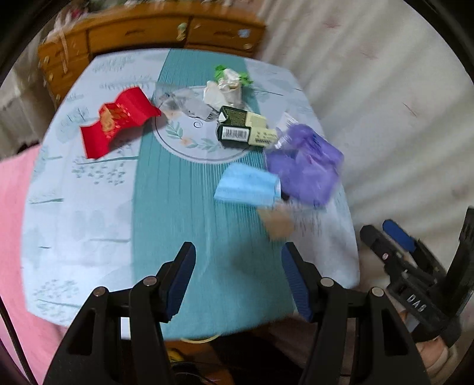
In a left-right flipped copy of this picture, which side would the red packet at (x=118, y=121) be on relative to the blue mask, left or right? right
A hand reaching in from which edge of the photo is less likely to knock the red packet at (x=118, y=121), left or right? right
